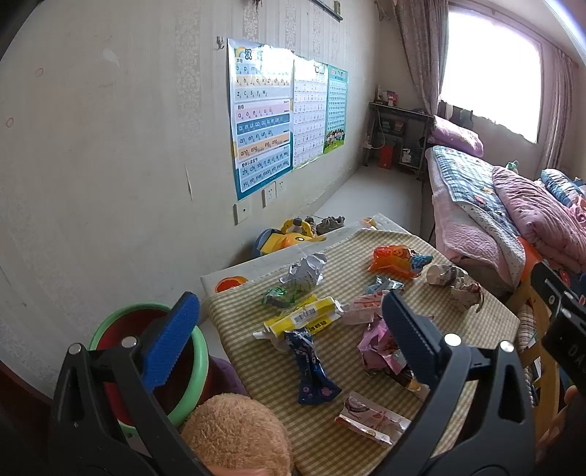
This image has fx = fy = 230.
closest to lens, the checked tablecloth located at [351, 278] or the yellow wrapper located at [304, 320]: the yellow wrapper
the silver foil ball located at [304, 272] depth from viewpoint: 0.400 m
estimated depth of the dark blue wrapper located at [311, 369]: 0.254 m
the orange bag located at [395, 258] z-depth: 0.443 m
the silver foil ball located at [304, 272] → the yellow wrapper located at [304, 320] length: 0.096 m
